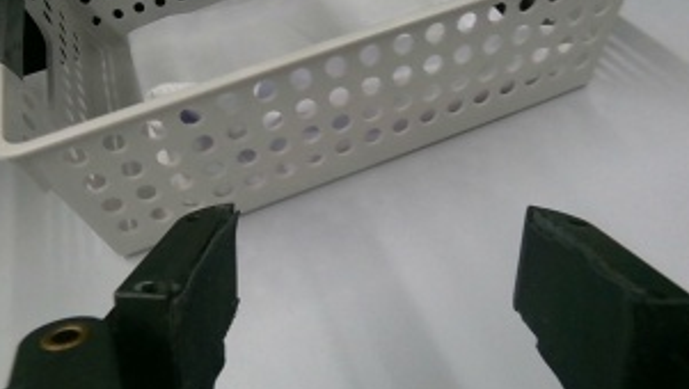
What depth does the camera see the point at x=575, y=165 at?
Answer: 25.1 cm.
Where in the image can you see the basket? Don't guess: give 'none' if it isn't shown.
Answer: x=303, y=122
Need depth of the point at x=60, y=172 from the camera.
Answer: 18.1 cm.
